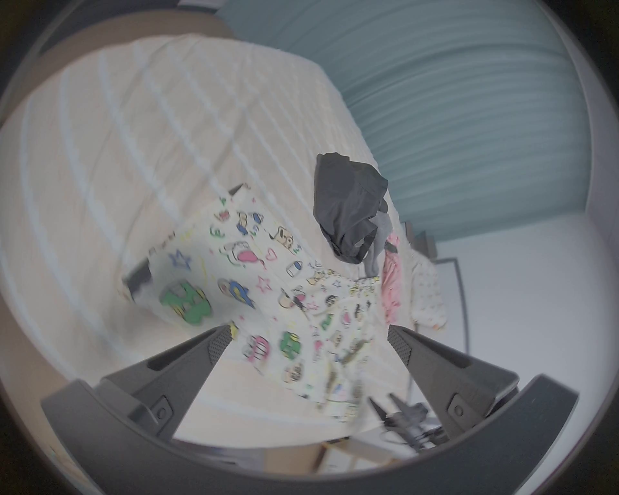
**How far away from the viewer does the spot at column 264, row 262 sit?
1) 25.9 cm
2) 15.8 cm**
1)

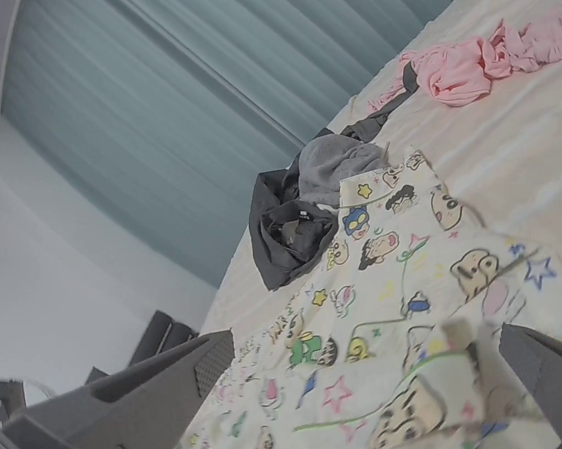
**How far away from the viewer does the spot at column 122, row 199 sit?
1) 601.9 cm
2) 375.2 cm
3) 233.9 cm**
3)

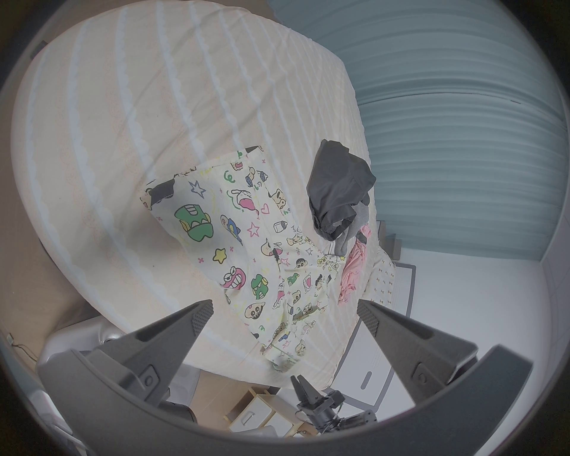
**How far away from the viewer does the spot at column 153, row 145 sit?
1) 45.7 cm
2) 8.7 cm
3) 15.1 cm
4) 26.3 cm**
3)

